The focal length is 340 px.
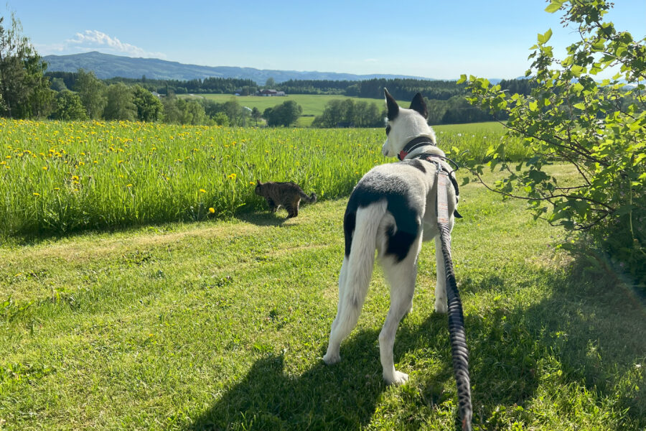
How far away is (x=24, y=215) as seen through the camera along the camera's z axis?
19.6 ft

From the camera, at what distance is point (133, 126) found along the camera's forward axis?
50.5 feet

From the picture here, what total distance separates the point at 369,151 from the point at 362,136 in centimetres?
793

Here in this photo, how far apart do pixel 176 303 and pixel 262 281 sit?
3.59 feet

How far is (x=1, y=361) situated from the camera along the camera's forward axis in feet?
9.91

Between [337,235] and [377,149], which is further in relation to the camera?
[377,149]

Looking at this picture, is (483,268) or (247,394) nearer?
(247,394)

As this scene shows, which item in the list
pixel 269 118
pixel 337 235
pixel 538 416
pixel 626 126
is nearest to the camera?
pixel 538 416

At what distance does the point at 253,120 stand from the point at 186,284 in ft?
224

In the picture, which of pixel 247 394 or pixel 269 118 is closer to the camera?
pixel 247 394

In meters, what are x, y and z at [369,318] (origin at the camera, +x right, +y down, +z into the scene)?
(0.50, 1.12, 3.64)

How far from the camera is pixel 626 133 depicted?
121 inches

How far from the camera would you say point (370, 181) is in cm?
250

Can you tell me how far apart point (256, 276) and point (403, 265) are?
9.22 feet

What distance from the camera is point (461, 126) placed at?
36.6 metres

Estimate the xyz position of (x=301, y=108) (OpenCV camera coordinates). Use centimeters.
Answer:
(-492, -2478, 7806)

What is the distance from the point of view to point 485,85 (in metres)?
3.54

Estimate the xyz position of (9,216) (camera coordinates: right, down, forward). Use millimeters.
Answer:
(-5445, 19, 5836)

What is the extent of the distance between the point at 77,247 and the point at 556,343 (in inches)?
262

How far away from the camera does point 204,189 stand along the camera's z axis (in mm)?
7426

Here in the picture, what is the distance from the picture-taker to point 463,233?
6.32 m

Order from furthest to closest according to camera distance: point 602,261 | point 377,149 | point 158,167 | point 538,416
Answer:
point 377,149
point 158,167
point 602,261
point 538,416

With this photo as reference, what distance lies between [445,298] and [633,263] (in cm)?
187
